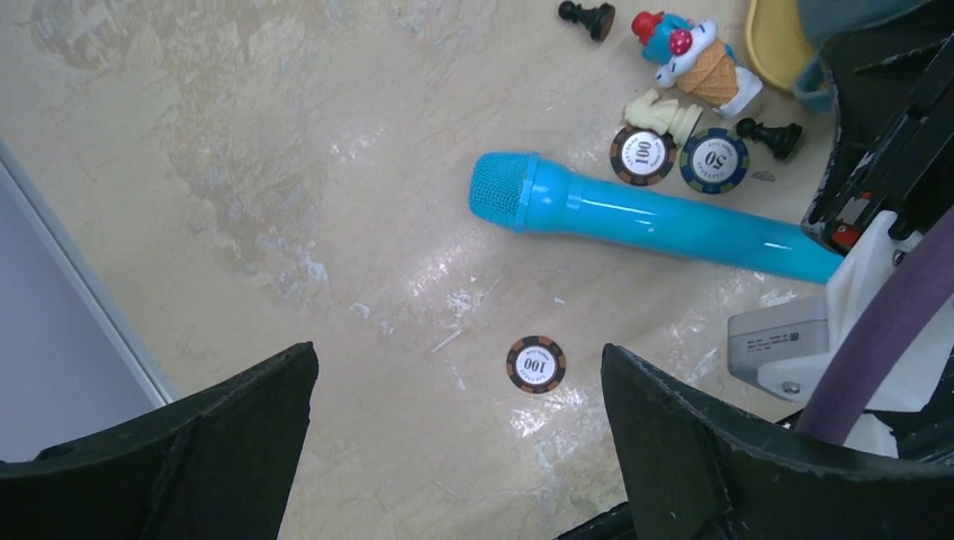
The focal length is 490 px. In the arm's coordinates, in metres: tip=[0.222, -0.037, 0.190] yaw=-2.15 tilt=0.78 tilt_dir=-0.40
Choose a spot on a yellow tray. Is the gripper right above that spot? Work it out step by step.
Yellow tray: at (780, 50)
Where the gripper would land: (514, 289)
Gap right in the image ~ 0.155 m
Gap up in the image ~ 0.147 m
Image right, in the arm's axes = (cos(yaw), sin(yaw)) = (cos(-2.15), sin(-2.15)) = (-0.547, -0.837)
Image up, in the arm's axes = (-sin(yaw), cos(yaw)) = (0.837, -0.547)
Move = gap right * image right + gap up * image up = 0.155 * (-0.547, -0.837) + 0.147 * (0.837, -0.547) = (0.038, -0.210) m
Goal = tip + move = (0.222, -0.037) + (0.038, -0.210) = (0.260, -0.247) m
Length of the move = sqrt(0.038**2 + (-0.210)**2) = 0.213 m
Lined up (within 0.02 m)? 0.213 >= 0.02, so no
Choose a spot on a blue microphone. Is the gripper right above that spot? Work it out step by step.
Blue microphone: at (531, 196)
Where the gripper would land: (514, 289)
Gap right in the image ~ 0.013 m
Gap up in the image ~ 0.057 m
Image right, in the arm's axes = (cos(yaw), sin(yaw)) = (cos(-2.15), sin(-2.15)) = (-0.547, -0.837)
Image up, in the arm's axes = (-sin(yaw), cos(yaw)) = (0.837, -0.547)
Move = gap right * image right + gap up * image up = 0.013 * (-0.547, -0.837) + 0.057 * (0.837, -0.547) = (0.041, -0.042) m
Goal = tip + move = (0.222, -0.037) + (0.041, -0.042) = (0.263, -0.079) m
Length of the move = sqrt(0.041**2 + (-0.042)**2) = 0.059 m
Lined up (within 0.02 m)? 0.059 >= 0.02, so no
